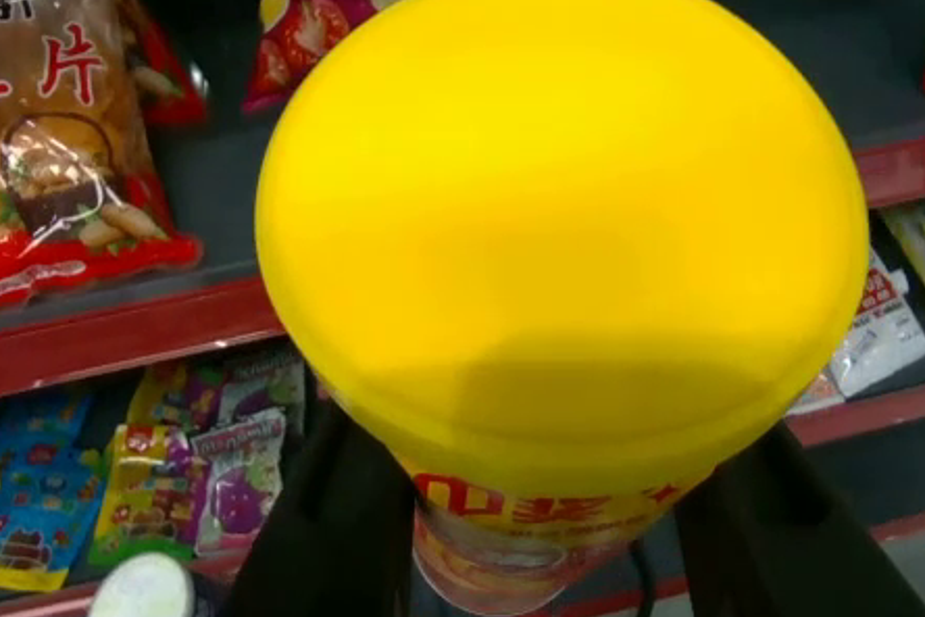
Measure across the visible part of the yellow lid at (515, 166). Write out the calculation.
Physical size: about 5.9 cm
Endpoints: (396, 6), (731, 453)
Apparent size = sqrt((731 - 396)^2 + (453 - 6)^2) = 559 px
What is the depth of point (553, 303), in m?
0.062
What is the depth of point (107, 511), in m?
0.756
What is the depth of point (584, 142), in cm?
6.8
